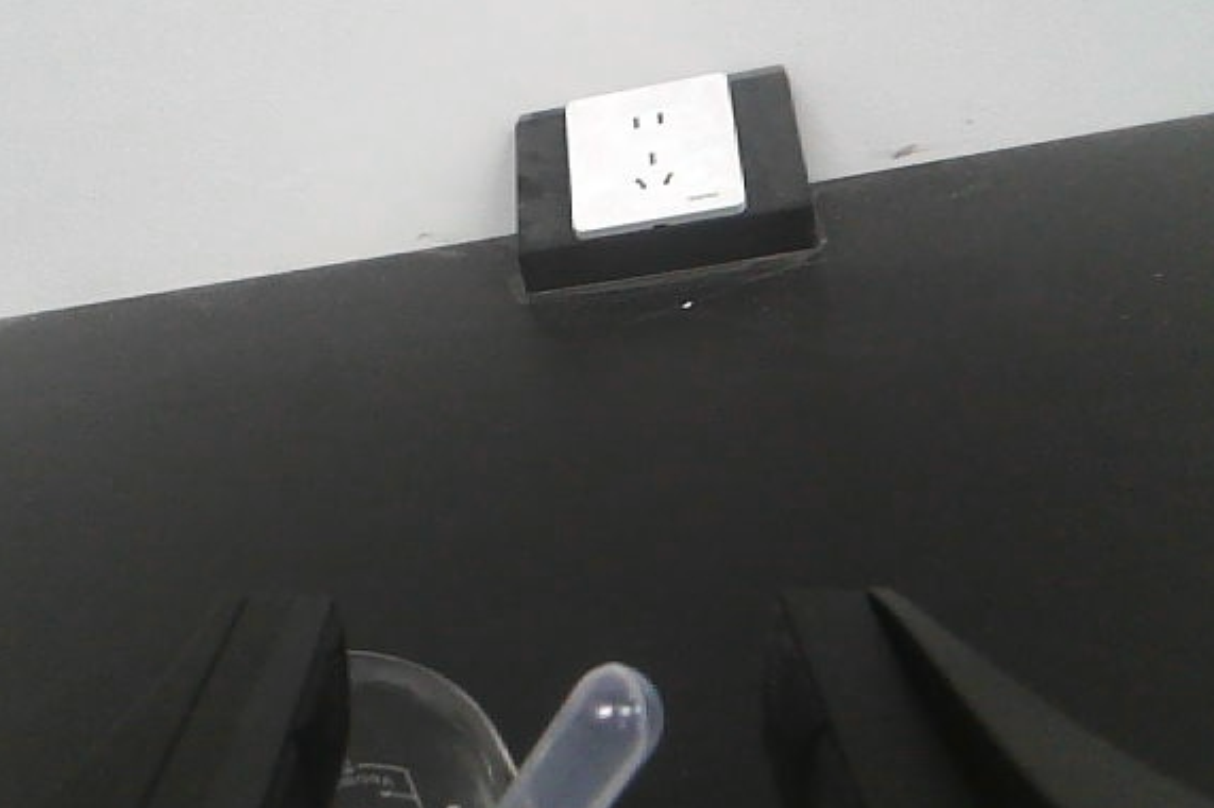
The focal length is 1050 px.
Q1. With one ping from a sonar on the camera, would it pick up the echo off the white wall socket after the one off the translucent whitish pipette?
[1] yes
[2] no
A1. [1] yes

Q2. In a camera frame with z pointing forward, is the z-offset from the translucent whitish pipette to the white wall socket positive or negative?
[1] negative
[2] positive
A2. [2] positive

